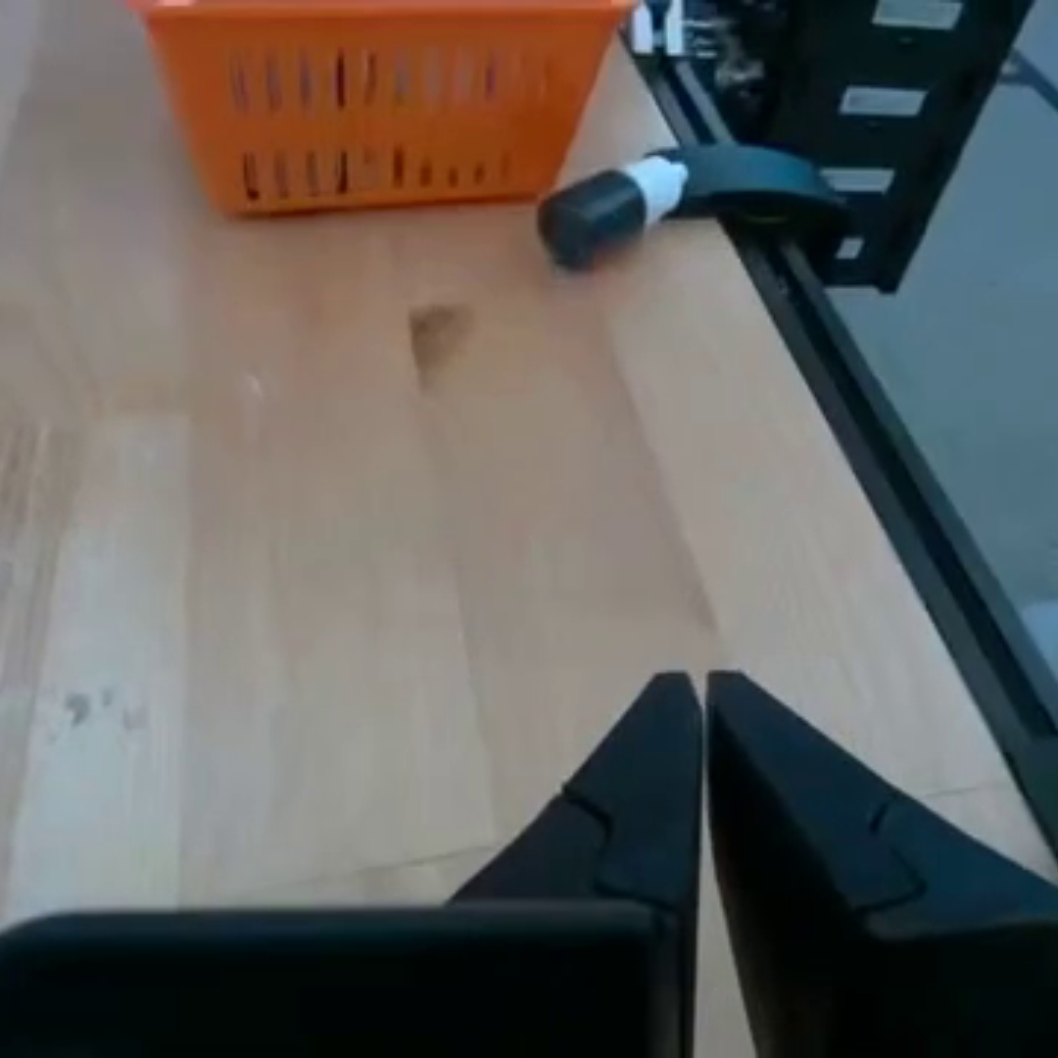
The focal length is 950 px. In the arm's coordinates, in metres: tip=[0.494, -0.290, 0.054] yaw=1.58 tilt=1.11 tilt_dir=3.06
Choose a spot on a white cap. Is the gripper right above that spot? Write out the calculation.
White cap: pixel (662, 186)
Where the gripper would land: (613, 888)
Gap right in the image ≈ 0.011 m
Gap up in the image ≈ 0.186 m
Image right, in the arm's axes = (cos(yaw), sin(yaw)) = (cos(1.58), sin(1.58)) = (-0.009, 1.000)
Image up, in the arm's axes = (-sin(yaw), cos(yaw)) = (-1.000, -0.009)
Move = gap right × image right + gap up × image up = 0.011 × (-0.009, 1.000) + 0.186 × (-1.000, -0.009) = (-0.186, 0.009) m
New position = tip + move = (0.494, -0.290) + (-0.186, 0.009) = (0.308, -0.281) m
Length of the move = √((-0.186)² + 0.009²) = 0.186 m
Lined up (within 0.02 m)? 0.186 ≥ 0.02, so no
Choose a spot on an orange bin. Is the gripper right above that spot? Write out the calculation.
Orange bin: pixel (383, 98)
Where the gripper would land: (613, 888)
Gap right in the image ≈ -0.060 m
Gap up in the image ≈ 0.164 m
Image right, in the arm's axes = (cos(yaw), sin(yaw)) = (cos(1.58), sin(1.58)) = (-0.009, 1.000)
Image up, in the arm's axes = (-sin(yaw), cos(yaw)) = (-1.000, -0.009)
Move = gap right × image right + gap up × image up = -0.060 × (-0.009, 1.000) + 0.164 × (-1.000, -0.009) = (-0.163, -0.061) m
New position = tip + move = (0.494, -0.290) + (-0.163, -0.061) = (0.331, -0.351) m
Length of the move = √((-0.163)² + (-0.061)²) = 0.174 m
Lined up (within 0.02 m)? 0.174 ≥ 0.02, so no
